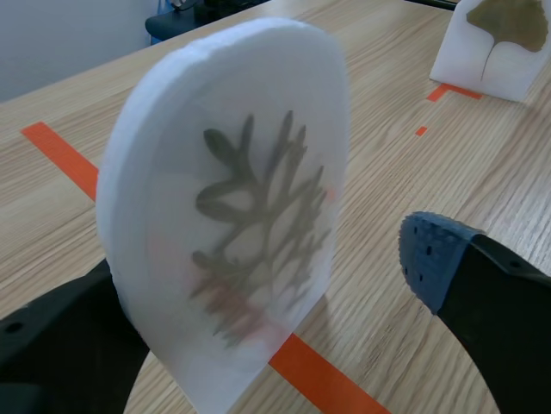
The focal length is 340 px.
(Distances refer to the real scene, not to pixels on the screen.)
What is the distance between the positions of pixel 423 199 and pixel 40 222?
10.42 inches

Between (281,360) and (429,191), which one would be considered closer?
(281,360)

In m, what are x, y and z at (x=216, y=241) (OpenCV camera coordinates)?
(-0.016, 0.007, 0.085)

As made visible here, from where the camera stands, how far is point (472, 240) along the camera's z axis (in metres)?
0.09

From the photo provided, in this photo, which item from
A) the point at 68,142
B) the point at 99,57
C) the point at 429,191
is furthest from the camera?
the point at 99,57

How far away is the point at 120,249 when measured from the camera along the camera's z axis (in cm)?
6.6

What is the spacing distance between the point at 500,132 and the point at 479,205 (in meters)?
0.10

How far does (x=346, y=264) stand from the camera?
204 millimetres

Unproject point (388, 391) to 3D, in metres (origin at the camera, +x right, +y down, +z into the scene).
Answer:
(0.052, 0.083, 0.157)

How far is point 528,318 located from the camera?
0.08m

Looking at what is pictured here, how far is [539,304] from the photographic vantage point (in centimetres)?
7.3

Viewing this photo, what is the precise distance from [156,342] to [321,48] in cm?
8.4

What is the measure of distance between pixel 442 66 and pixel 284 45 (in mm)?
340

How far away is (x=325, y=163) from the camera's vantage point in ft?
0.37

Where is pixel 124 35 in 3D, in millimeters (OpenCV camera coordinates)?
(-625, -722, 1359)

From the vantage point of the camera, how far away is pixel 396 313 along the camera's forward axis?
0.18m

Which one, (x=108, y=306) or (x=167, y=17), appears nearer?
(x=108, y=306)

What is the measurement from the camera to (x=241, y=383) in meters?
0.15

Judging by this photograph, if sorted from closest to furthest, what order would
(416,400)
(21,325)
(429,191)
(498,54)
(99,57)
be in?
1. (21,325)
2. (416,400)
3. (429,191)
4. (498,54)
5. (99,57)

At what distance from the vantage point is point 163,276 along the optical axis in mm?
76

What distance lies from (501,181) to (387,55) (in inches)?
8.68

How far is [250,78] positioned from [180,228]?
1.37 inches

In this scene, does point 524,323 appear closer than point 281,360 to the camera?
Yes
